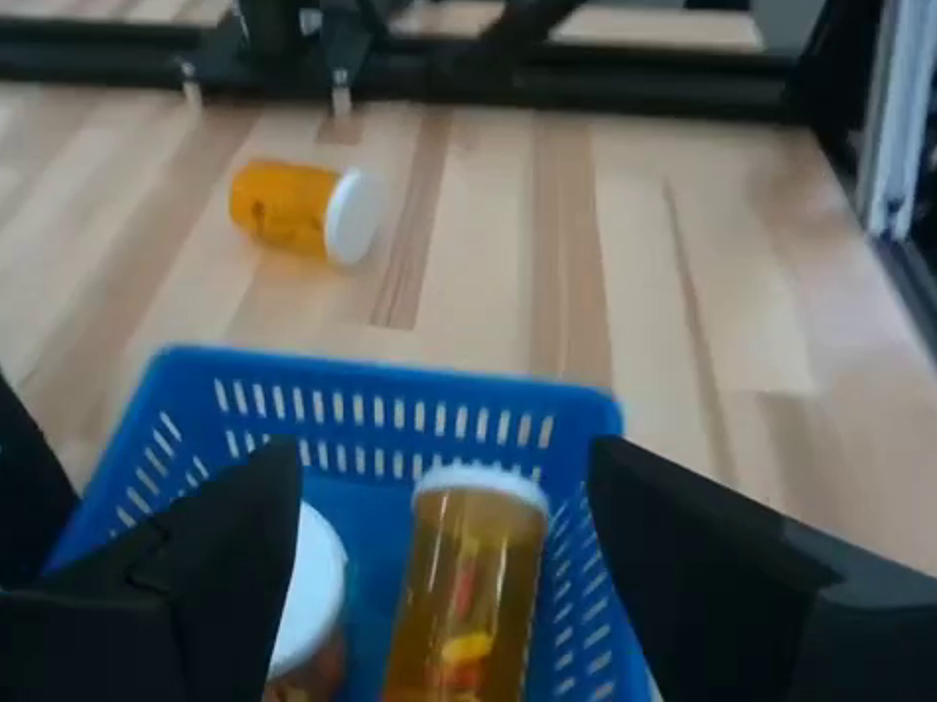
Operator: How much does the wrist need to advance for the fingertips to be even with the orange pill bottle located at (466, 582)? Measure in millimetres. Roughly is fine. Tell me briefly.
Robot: Approximately 48 millimetres.
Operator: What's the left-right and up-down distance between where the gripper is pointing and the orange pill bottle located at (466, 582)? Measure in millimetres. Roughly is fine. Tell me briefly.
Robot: Correction is 10 millimetres to the right and 64 millimetres down.
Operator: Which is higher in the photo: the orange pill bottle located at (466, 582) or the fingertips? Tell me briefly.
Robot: The fingertips are higher in the photo.
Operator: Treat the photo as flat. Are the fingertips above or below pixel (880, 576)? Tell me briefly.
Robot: The fingertips appear above pixel (880, 576) in the photo.
